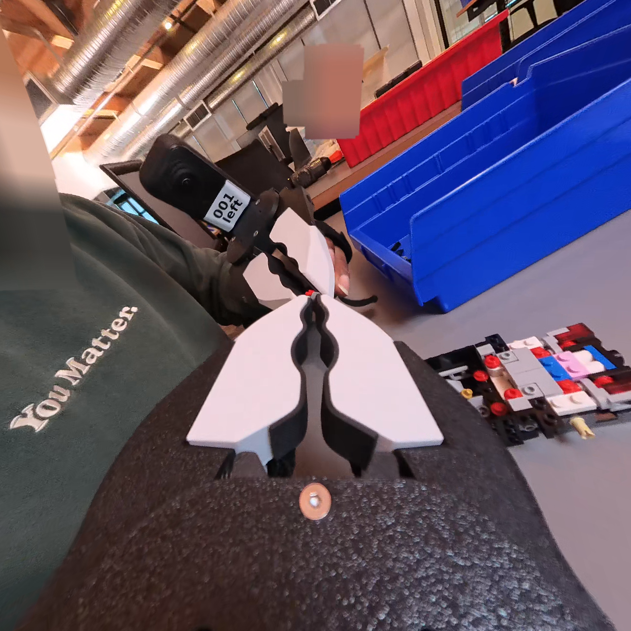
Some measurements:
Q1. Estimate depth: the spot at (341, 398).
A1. ~74 mm

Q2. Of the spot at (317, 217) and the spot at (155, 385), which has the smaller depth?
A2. The spot at (155, 385)

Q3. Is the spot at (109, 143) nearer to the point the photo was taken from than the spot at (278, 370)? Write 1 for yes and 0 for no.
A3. 0

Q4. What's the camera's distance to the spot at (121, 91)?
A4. ~4348 mm

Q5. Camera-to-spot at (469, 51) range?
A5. ~582 mm

